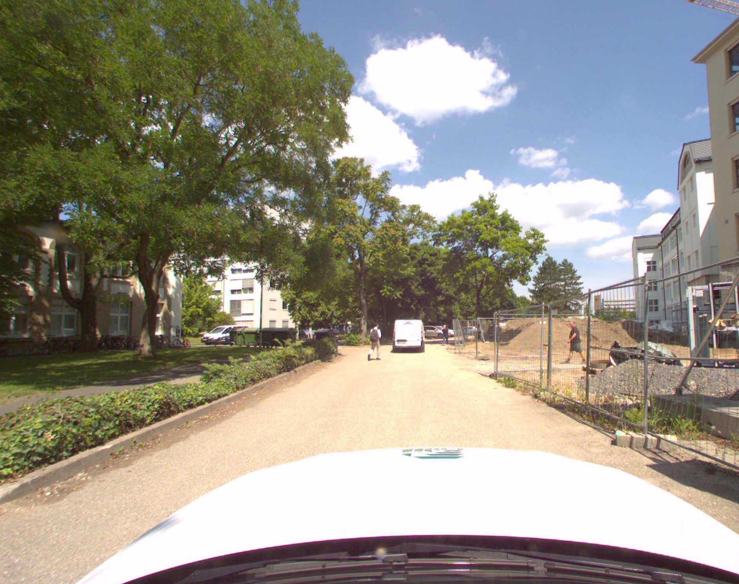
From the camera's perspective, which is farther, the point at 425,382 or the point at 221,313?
the point at 221,313

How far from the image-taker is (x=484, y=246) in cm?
2696

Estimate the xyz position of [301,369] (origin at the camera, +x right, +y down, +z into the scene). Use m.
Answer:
(-2.13, 2.54, 13.02)

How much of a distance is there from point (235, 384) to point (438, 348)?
65.3 feet

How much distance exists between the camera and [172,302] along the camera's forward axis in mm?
31050

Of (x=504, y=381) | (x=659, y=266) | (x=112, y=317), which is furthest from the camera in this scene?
(x=659, y=266)

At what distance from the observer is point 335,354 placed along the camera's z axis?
2019 cm

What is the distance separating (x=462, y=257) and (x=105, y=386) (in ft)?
83.7

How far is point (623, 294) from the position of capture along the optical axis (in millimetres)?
4711

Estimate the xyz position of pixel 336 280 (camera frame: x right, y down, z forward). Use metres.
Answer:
(-1.39, -0.52, 18.57)

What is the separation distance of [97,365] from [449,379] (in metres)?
12.0

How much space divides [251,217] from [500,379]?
849cm

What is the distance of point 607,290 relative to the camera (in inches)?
203

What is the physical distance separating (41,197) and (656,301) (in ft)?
34.2

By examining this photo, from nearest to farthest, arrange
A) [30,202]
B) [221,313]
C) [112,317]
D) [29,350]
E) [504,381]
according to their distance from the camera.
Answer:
[30,202] → [504,381] → [29,350] → [112,317] → [221,313]

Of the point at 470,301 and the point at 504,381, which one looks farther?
the point at 470,301

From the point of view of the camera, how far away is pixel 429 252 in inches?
1626

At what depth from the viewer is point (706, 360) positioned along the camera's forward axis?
3182 mm

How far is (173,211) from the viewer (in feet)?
30.7

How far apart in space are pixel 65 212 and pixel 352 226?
828 inches

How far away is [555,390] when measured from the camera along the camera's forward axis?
665 centimetres

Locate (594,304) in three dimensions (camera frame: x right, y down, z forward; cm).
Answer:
(359, 19, 558)
